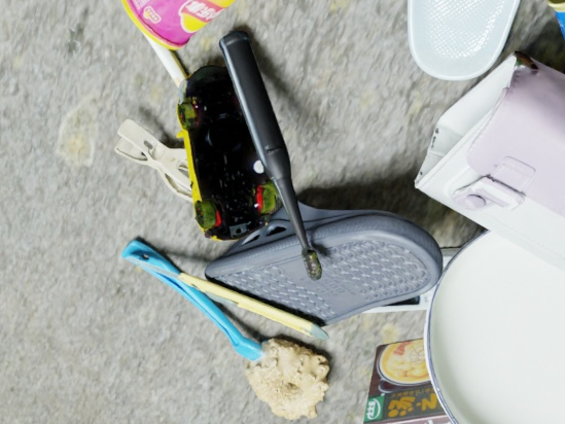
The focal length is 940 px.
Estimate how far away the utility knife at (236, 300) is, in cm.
86.8
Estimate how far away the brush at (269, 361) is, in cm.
92.7
